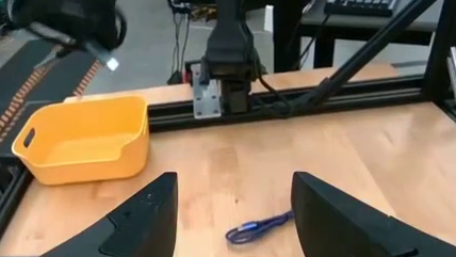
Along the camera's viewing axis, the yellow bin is 24.9 in out.
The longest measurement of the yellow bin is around 8.3 in.
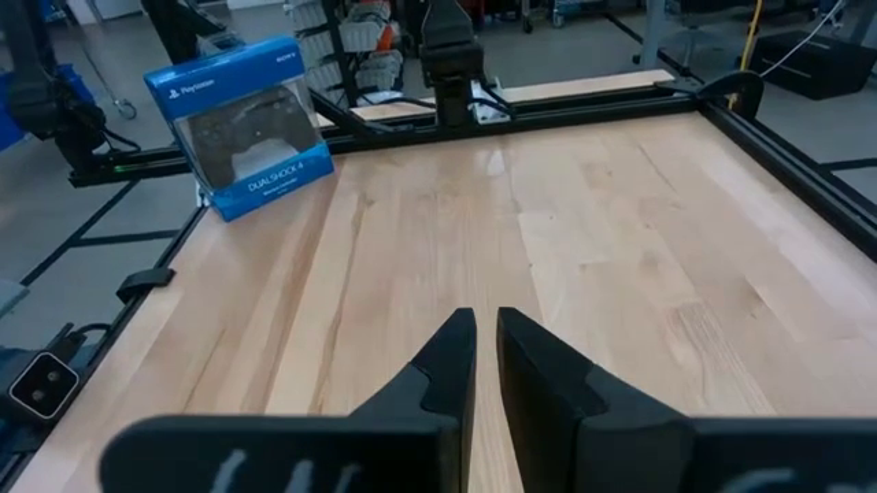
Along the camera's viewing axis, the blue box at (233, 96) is 20.3 in out.
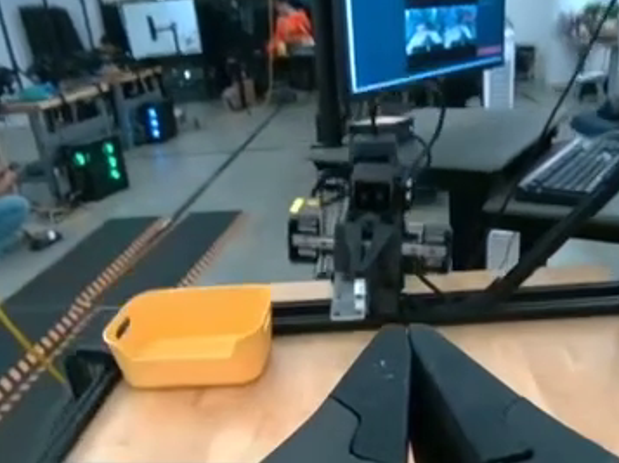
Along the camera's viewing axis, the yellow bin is 32.0 in out.
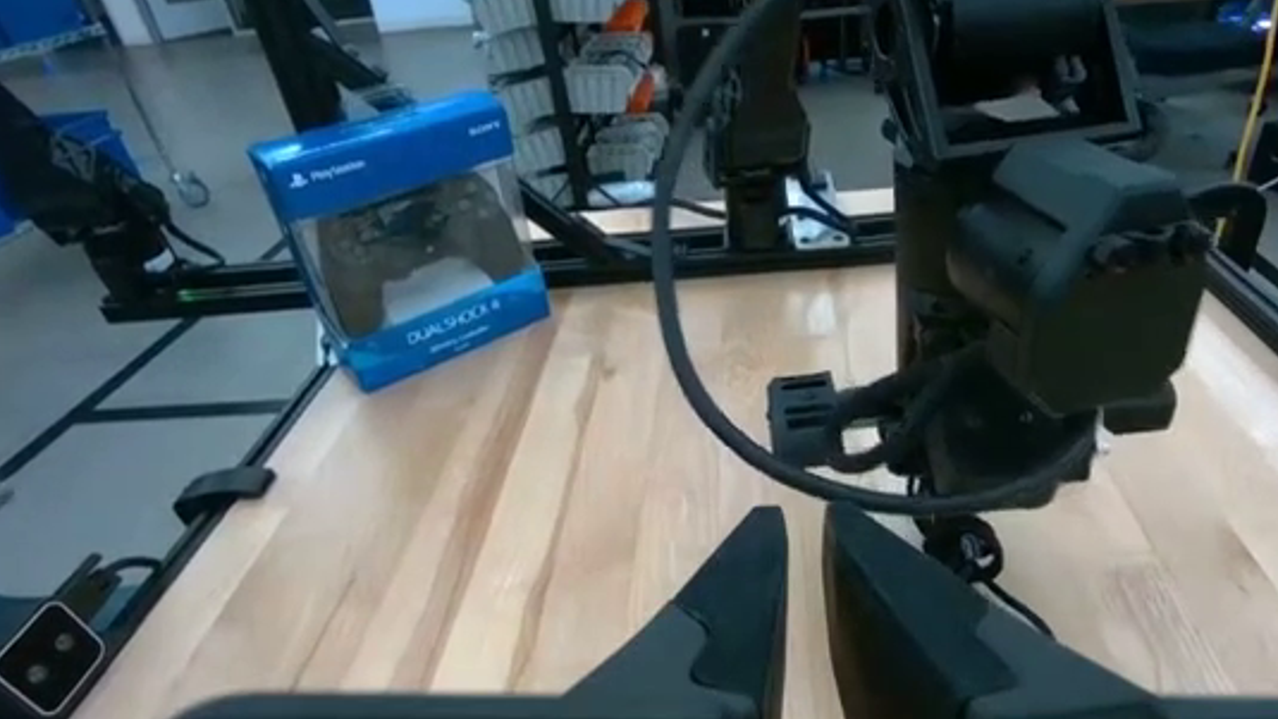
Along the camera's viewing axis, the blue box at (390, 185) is 21.3 in out.
